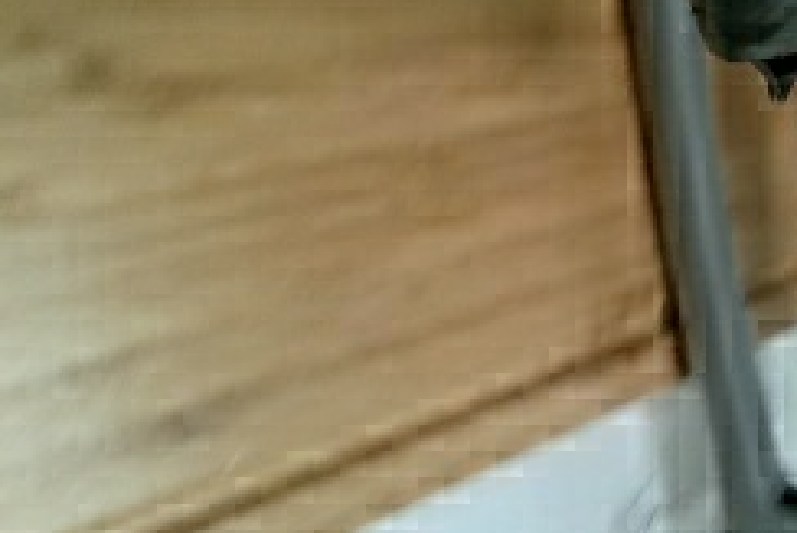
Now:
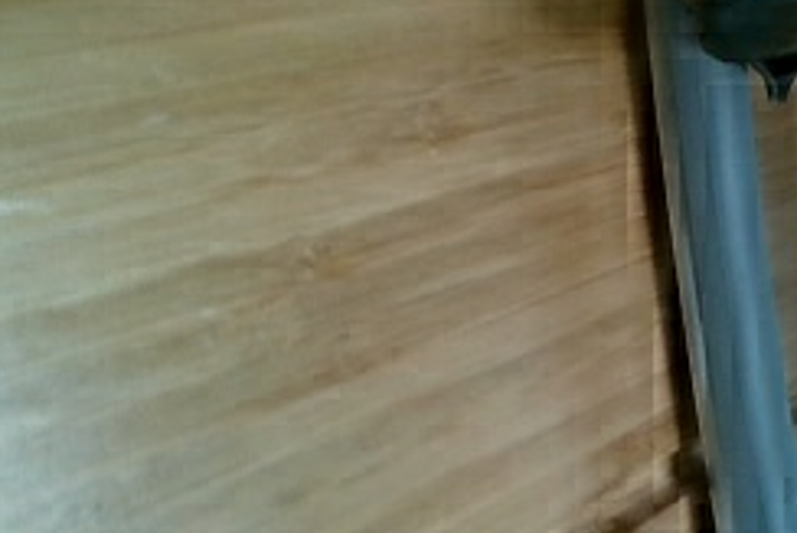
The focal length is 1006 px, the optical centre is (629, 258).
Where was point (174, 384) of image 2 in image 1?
[357, 208]
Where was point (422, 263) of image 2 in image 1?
[497, 157]
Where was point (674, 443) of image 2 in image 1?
[663, 299]
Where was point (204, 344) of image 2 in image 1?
[373, 188]
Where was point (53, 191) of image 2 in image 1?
[300, 94]
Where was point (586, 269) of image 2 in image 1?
[601, 174]
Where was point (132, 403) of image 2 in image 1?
[335, 215]
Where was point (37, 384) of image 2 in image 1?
[289, 197]
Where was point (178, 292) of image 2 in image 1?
[360, 157]
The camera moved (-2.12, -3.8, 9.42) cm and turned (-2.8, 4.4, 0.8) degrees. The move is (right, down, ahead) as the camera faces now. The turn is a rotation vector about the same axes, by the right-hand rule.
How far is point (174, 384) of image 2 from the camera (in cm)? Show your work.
Match in image 1: (357, 208)
Lens distortion: small
Without the rotation = (357, 208) rotated by (2.8, -4.4, -0.8) degrees = (270, 161)
Shift in y = 161 - 384 = -223 px
Pixels from centre = 161 - 258 = -97 px
Depth = (focal length * move down - pixels from centre * move ahead) / shift = (1006 * (-3.8) - (-97) * 9.42) / (-223) = (-3822.8 - (-913.74)) / (-223) = -2909.06 / (-223) = 13.0 cm
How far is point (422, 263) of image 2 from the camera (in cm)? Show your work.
Match in image 1: (497, 157)
Lens distortion: small
Without the rotation = (497, 157) rotated by (2.8, -4.4, -0.8) degrees = (415, 108)
Shift in y = 108 - 263 = -155 px
Pixels from centre = 108 - 258 = -150 px
Depth = (focal length * move down - pixels from centre * move ahead) / shift = (1006 * (-3.8) - (-150) * 9.42) / (-155) = (-3822.8 - (-1413)) / (-155) = -2409.8 / (-155) = 15.5 cm
